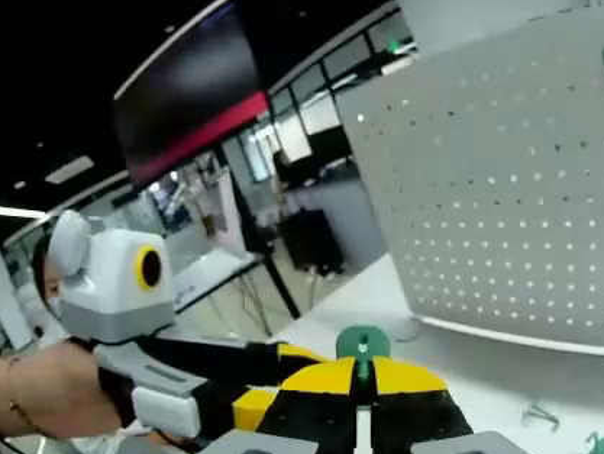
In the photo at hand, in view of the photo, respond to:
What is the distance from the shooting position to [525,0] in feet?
4.856

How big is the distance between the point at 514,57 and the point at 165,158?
0.856 m

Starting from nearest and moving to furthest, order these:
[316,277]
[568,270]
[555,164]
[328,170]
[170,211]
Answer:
[555,164]
[568,270]
[316,277]
[328,170]
[170,211]

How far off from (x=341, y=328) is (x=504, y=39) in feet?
1.707

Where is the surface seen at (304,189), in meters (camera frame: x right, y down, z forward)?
(0.024, -0.354, 2.895)

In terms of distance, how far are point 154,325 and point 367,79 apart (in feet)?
14.156

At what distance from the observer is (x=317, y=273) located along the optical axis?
2.744 metres

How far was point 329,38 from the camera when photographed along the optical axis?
12.711 ft

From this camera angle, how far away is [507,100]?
0.705 feet

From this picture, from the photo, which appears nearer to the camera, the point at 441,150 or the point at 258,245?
the point at 441,150

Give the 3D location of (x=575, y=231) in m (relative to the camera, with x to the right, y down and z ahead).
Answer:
(0.257, 0.007, 0.206)

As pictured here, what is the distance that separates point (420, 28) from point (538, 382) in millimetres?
2999

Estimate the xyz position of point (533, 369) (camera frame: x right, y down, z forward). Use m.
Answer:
(0.268, 0.180, 0.263)

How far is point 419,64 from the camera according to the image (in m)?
0.272

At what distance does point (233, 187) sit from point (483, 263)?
708 millimetres

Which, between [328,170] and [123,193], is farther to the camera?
[123,193]

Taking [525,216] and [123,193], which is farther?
[123,193]

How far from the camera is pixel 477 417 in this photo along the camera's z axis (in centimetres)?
25.3

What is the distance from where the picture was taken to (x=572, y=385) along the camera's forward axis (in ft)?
0.675

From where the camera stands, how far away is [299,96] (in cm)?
503.2

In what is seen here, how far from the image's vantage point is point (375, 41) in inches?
136.03

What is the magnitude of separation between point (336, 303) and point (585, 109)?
1.902 ft

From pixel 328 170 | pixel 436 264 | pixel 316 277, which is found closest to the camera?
pixel 436 264
